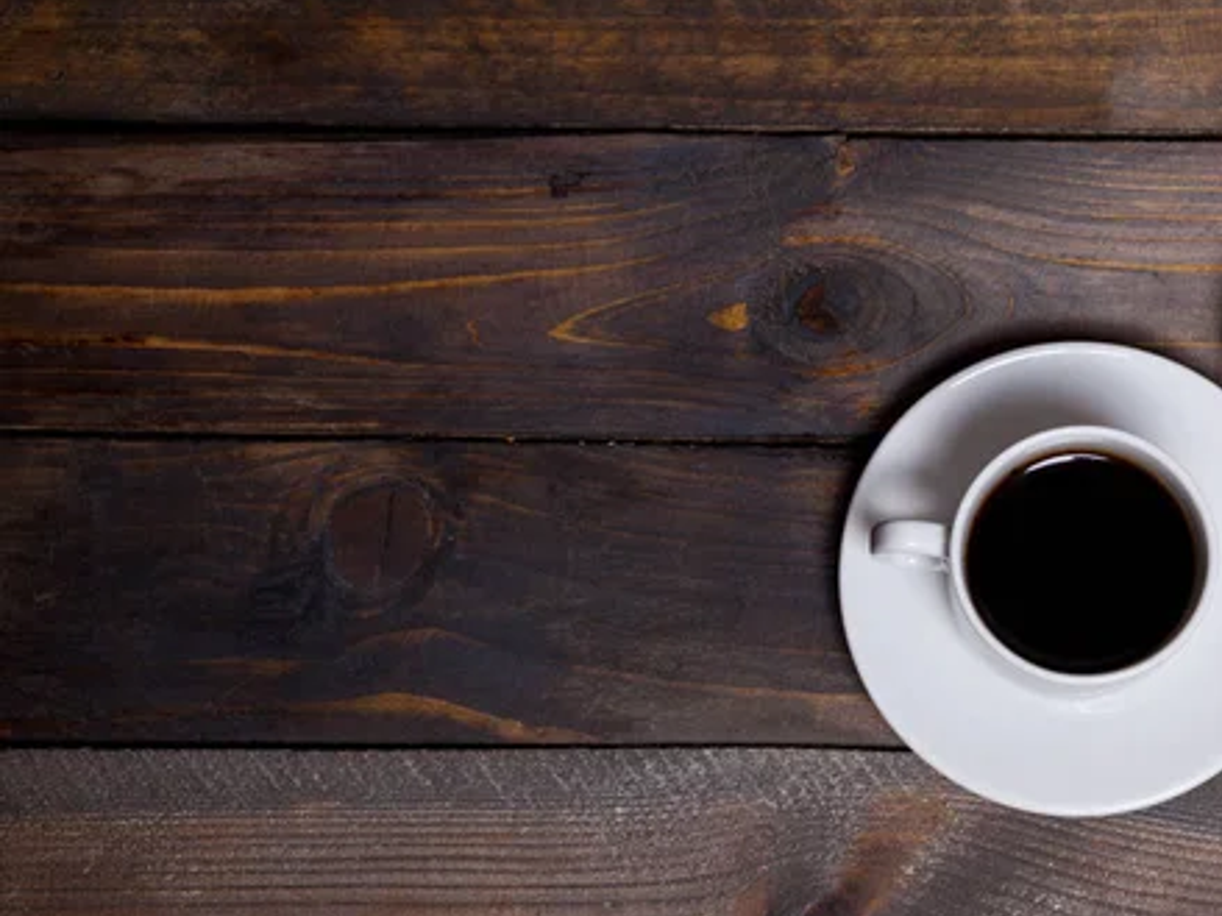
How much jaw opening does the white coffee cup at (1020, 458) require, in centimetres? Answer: 7.2 cm
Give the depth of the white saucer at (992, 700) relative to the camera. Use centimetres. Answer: 68.4 cm
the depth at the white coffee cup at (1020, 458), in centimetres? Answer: 65.4 cm
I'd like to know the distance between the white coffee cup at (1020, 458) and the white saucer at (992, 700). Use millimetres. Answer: 77 mm
